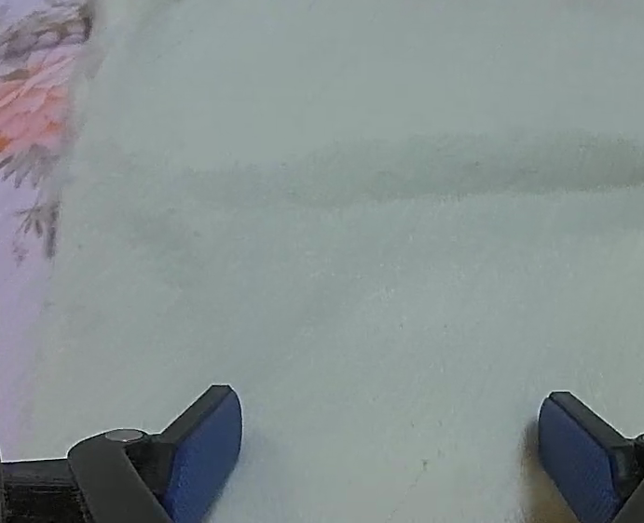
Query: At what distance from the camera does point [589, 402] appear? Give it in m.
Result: 0.16 meters
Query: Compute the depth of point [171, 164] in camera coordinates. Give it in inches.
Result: 8 inches
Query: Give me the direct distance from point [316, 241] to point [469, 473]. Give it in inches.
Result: 3 inches
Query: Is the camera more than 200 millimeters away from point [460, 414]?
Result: no
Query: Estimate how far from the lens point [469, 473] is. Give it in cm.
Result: 14 centimeters
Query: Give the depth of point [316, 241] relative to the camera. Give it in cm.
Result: 19 centimeters
